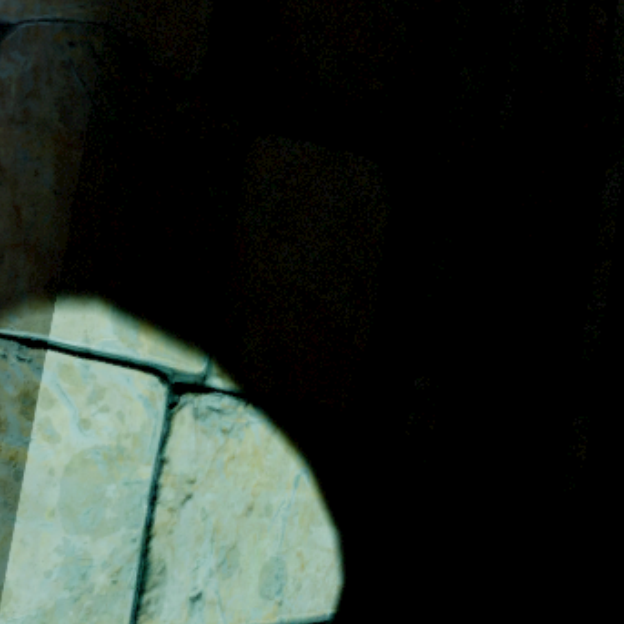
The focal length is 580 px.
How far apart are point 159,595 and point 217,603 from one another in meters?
0.17

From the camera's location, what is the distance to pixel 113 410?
1.20m

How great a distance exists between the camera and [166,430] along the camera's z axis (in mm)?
1282

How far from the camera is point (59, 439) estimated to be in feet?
3.68

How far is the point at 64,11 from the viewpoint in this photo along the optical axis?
4.24ft

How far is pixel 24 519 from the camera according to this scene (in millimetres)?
1064

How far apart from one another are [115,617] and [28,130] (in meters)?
0.99

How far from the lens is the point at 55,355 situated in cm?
113

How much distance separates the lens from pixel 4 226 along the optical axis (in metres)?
1.21

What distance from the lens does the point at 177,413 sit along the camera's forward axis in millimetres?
1304

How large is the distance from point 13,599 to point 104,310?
0.57 metres

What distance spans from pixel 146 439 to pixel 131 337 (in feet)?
0.71

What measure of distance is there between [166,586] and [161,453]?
31 centimetres

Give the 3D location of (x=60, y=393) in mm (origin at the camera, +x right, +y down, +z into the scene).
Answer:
(-477, 169, 1134)

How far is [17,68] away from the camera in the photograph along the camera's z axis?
4.22 feet

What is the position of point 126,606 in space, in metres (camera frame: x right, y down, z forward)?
(-0.40, 0.64, 1.18)

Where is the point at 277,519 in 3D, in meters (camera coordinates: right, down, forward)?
(-0.09, 0.56, 1.48)
